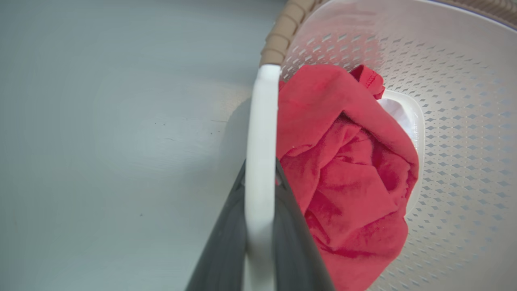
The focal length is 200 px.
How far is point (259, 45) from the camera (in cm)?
23.1
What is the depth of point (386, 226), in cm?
14.8
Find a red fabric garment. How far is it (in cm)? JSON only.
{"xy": [347, 154], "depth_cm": 13.3}
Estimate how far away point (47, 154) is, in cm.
18.7
